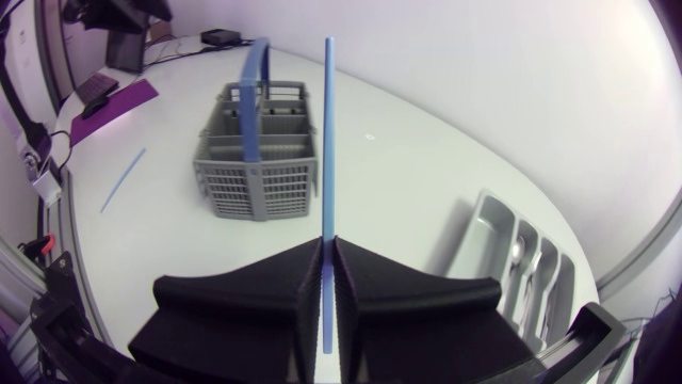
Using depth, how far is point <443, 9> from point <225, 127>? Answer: Between point <443, 9> and point <225, 127>, the distance is 61.3 cm.
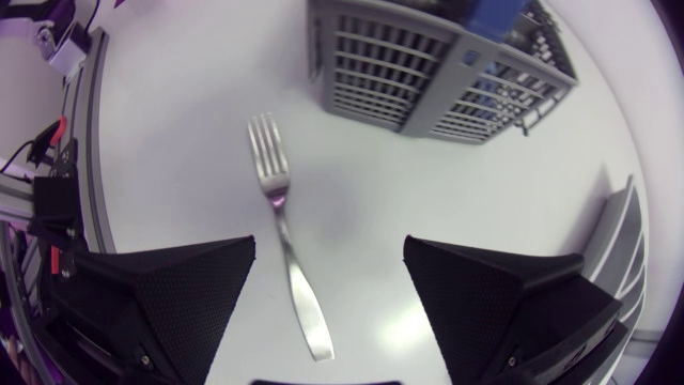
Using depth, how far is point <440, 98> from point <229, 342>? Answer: Between point <440, 98> and point <229, 342>, the distance is 23.5 cm.
